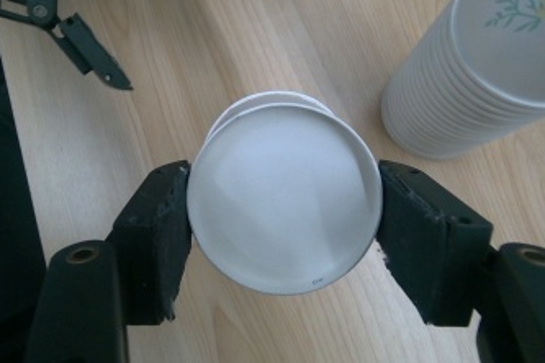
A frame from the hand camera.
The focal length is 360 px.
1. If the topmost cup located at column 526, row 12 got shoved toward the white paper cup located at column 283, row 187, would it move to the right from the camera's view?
no
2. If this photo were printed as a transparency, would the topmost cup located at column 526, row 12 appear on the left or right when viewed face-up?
right
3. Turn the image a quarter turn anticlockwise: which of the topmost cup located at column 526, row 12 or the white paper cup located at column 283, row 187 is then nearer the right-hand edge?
the white paper cup
